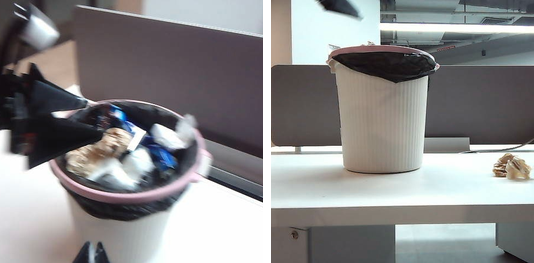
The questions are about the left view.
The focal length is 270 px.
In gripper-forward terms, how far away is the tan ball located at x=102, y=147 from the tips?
27.8 cm.
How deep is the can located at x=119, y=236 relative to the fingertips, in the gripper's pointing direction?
22.1 cm.
